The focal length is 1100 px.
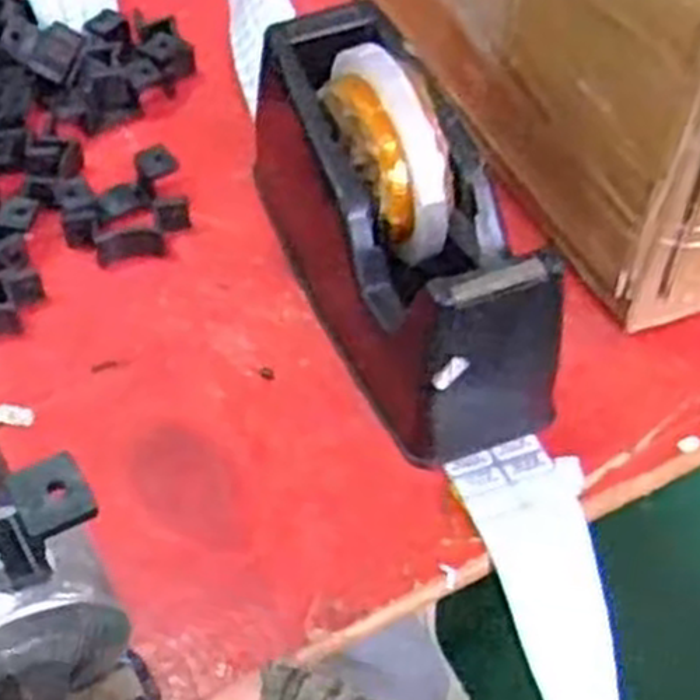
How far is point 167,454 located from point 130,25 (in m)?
0.290

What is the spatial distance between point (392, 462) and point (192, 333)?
11.9 cm

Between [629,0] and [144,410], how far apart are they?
262 millimetres

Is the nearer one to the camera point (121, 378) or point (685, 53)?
point (685, 53)

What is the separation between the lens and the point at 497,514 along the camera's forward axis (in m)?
0.459

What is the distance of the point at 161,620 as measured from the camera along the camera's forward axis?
1.397 ft

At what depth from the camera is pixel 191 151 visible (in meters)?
0.600

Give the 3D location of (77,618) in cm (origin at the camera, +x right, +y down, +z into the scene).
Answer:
(-7.2, 7.1, 28.7)

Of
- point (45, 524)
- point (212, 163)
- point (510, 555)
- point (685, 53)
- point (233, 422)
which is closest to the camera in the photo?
point (45, 524)

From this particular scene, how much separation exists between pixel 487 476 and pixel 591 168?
0.454 ft

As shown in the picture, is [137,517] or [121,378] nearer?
[137,517]

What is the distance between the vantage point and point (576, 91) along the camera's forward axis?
473mm

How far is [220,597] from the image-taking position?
436 mm

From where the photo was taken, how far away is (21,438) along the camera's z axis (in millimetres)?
486

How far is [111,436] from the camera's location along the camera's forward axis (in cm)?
48.7

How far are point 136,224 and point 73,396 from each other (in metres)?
0.098

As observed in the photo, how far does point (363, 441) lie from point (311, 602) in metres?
0.081

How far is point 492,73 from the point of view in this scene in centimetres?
53.7

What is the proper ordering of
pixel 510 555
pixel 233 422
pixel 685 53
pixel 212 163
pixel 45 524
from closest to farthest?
pixel 45 524 → pixel 685 53 → pixel 510 555 → pixel 233 422 → pixel 212 163

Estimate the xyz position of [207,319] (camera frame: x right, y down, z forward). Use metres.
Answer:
(-0.069, -0.015, 0.531)

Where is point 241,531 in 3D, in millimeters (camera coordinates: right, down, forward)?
(-45, 76, 458)

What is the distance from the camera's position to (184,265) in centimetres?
54.7

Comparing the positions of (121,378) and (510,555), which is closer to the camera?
(510,555)
